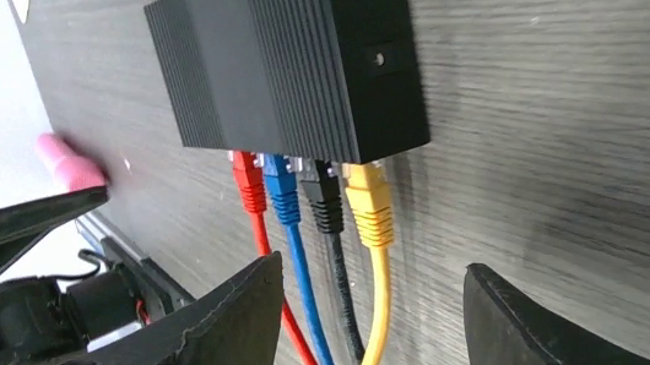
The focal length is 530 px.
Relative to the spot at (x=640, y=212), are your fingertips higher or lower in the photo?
lower
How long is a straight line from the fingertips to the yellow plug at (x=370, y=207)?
0.028 m
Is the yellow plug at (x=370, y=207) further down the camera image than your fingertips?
no
